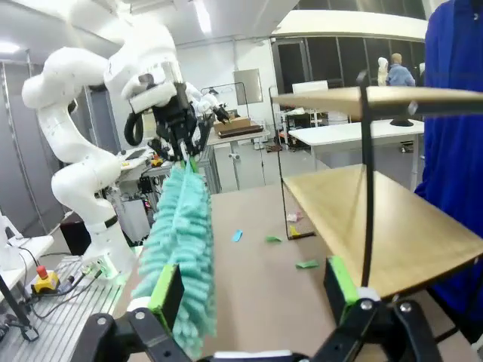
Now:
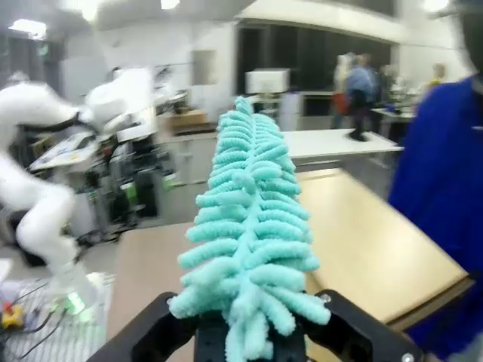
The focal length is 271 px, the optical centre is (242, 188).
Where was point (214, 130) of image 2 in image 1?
[260, 129]
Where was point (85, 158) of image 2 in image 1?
[135, 166]
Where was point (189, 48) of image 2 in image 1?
[232, 69]
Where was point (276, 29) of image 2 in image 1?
[313, 41]
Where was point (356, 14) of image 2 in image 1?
[388, 17]
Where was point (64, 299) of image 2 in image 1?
[98, 262]
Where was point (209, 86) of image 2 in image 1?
[254, 104]
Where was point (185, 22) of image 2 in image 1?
[224, 43]
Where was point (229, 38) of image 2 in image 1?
[269, 56]
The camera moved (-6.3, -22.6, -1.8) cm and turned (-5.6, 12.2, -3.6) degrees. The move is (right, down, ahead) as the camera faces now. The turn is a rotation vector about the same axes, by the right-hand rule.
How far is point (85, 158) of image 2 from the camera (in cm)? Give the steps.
Same point in image 1: (135, 166)
Lens distortion: too large to triangulate
Estimated depth ≈ 192.3 cm
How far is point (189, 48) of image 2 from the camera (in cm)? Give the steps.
Same point in image 1: (232, 69)
Lens distortion: too large to triangulate
Estimated depth ≈ 510.8 cm
